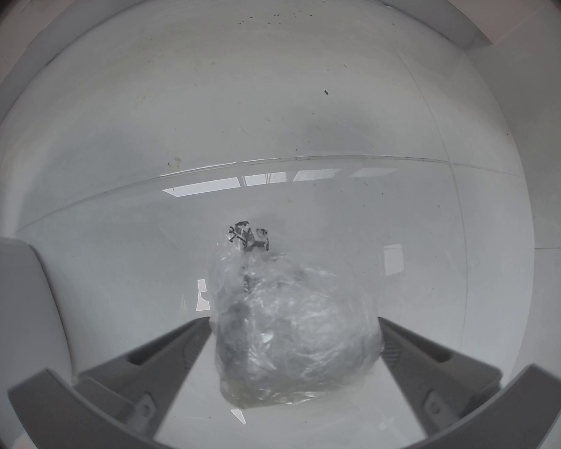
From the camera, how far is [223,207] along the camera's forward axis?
0.114m

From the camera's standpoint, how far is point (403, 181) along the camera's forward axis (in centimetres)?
13.3

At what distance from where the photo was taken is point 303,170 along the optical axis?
0.123 m

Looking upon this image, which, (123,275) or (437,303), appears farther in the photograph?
(437,303)

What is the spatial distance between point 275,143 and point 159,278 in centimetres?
12.7

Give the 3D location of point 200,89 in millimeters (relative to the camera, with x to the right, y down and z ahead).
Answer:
(-68, -116, 121)

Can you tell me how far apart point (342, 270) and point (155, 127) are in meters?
0.182

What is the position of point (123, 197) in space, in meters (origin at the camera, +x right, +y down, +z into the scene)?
(-0.119, -0.022, 0.106)

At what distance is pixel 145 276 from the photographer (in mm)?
103

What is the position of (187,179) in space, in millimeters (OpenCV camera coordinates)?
(-65, -32, 113)

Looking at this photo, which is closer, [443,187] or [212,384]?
[212,384]

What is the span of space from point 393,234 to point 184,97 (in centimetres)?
20.6

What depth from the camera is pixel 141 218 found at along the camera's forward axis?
0.107 meters

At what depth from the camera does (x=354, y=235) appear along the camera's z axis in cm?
12.3

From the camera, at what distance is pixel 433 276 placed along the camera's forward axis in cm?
12.9

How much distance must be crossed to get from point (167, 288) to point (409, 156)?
229mm

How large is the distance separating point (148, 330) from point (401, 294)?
0.202 m

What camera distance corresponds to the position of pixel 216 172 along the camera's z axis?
11.6 cm

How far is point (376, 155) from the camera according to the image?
132mm

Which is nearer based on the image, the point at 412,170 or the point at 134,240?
the point at 134,240

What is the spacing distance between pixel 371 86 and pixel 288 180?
14.3 cm
